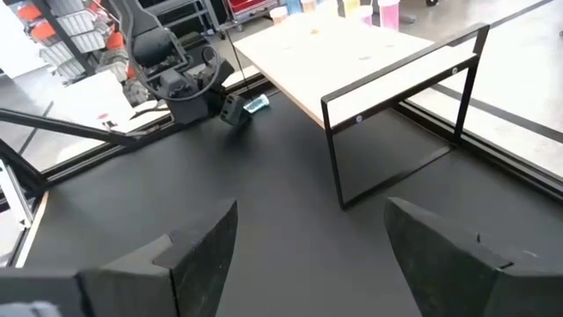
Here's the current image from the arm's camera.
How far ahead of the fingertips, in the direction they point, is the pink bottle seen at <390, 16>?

Approx. 0.311 m

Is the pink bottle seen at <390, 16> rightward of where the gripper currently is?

Yes

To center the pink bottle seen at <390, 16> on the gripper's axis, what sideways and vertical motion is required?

Right by 0.127 m, up by 0.101 m

